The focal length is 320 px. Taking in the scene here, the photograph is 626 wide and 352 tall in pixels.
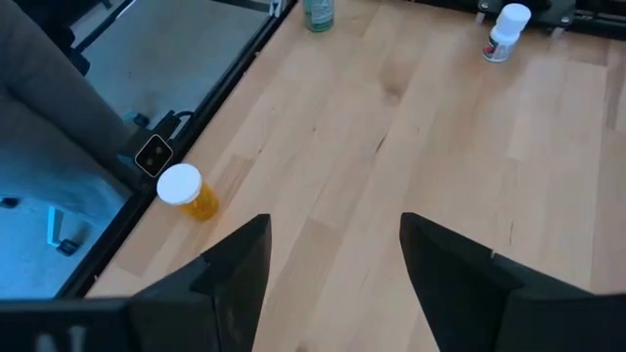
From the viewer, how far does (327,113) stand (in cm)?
43.0

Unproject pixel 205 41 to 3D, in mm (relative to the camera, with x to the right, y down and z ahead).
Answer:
(-573, -727, 1710)

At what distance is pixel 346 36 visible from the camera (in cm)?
50.1

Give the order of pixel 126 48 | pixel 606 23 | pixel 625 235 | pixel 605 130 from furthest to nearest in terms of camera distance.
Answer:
pixel 126 48, pixel 606 23, pixel 605 130, pixel 625 235

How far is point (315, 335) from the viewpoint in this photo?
30.1 centimetres

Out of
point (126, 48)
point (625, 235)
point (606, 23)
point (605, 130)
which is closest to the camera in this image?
point (625, 235)

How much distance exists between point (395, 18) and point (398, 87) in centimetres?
15.1

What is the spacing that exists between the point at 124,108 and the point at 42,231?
632 millimetres

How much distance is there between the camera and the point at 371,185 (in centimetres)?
37.3

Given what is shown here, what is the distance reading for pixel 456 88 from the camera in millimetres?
431

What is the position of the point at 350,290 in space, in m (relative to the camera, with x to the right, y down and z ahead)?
(0.039, 0.116, 0.318)

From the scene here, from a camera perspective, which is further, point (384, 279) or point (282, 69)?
point (282, 69)

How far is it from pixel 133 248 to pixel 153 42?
5.791 ft

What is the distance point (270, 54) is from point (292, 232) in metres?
0.296

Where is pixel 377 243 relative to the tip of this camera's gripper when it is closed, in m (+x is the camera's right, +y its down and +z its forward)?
(0.059, 0.054, 0.230)

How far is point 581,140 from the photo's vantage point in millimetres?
376

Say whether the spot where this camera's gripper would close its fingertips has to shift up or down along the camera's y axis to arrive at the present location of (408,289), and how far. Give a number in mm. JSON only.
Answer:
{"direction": "down", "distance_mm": 95}

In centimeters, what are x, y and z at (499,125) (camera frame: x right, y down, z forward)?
(23.6, -6.3, 39.6)

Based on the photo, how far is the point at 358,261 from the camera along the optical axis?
13.05 inches

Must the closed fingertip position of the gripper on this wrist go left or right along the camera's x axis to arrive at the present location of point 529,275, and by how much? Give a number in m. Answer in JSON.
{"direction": "right", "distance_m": 0.034}

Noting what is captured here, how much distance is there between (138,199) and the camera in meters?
0.394

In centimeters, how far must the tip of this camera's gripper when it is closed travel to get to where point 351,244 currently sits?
24.0

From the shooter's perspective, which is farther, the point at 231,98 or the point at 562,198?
the point at 231,98

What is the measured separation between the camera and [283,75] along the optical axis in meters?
0.474

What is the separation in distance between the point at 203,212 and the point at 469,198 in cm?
29.9

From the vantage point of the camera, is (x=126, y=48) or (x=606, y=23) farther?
(x=126, y=48)

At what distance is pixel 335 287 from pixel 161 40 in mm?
1893
